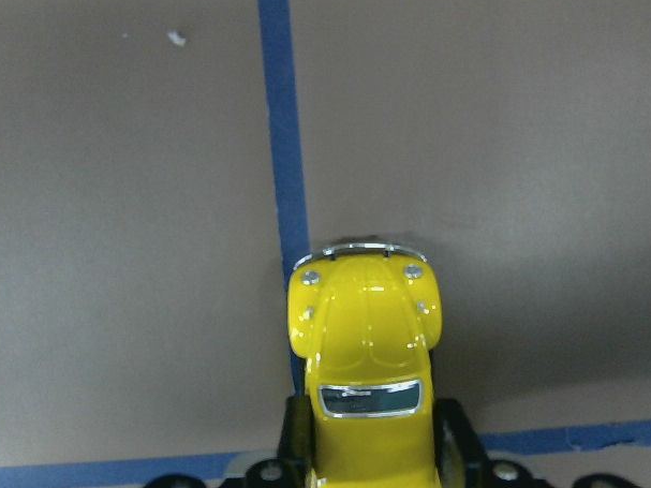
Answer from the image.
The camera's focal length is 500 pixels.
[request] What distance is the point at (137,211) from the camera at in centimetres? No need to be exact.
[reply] 17 centimetres.
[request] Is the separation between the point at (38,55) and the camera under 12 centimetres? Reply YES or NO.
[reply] NO.
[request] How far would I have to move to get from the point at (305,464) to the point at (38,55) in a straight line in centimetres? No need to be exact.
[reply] 15 centimetres.
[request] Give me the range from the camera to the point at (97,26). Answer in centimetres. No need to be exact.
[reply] 16 centimetres.
